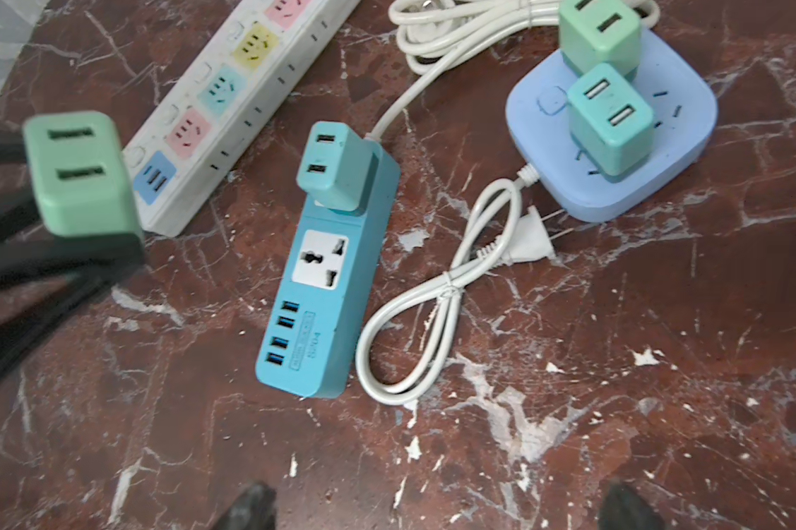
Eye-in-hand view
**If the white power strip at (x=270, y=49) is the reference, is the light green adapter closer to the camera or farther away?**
closer

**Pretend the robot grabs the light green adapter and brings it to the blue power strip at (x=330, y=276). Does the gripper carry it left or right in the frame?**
left

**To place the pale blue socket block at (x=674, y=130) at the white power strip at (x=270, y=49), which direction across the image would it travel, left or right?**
left

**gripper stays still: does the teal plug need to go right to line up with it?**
yes

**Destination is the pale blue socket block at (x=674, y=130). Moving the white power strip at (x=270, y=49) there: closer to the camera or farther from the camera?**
closer

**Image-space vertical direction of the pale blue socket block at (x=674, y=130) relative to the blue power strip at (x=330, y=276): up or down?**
up

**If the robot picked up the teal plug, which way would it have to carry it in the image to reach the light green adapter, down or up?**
up

